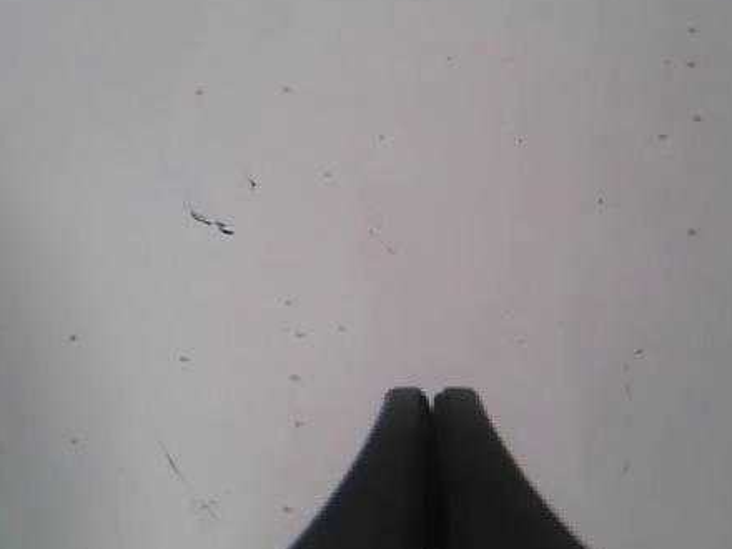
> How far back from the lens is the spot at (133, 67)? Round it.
About 25 cm from the camera.
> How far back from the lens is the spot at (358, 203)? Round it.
About 24 cm from the camera.
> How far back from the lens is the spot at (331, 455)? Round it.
About 24 cm from the camera.
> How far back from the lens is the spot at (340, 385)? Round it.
About 24 cm from the camera.
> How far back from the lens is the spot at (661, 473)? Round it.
About 23 cm from the camera.
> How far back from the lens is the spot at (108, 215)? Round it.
About 25 cm from the camera.
